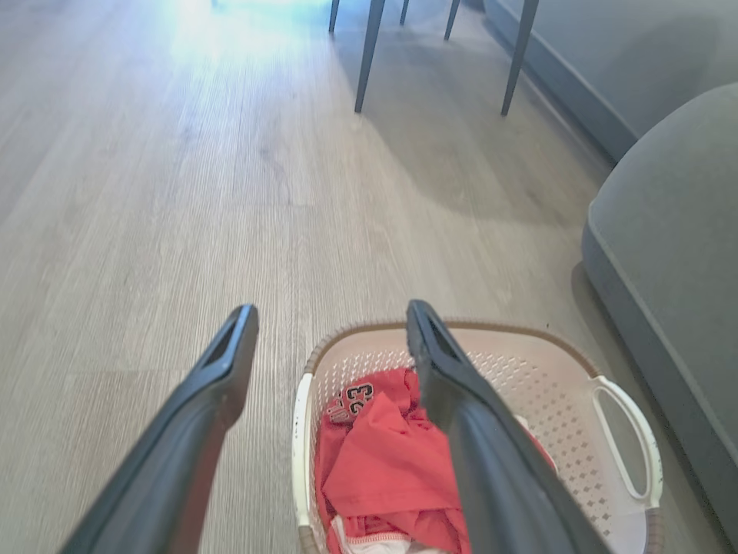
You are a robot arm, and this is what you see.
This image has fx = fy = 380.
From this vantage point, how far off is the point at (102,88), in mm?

about 851 millimeters

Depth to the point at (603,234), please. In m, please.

about 0.562 meters

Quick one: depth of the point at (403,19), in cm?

about 132.0 centimeters

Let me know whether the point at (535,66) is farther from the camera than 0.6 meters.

yes

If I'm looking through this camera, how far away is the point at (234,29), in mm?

about 1122 millimeters

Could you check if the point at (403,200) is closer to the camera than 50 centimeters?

no

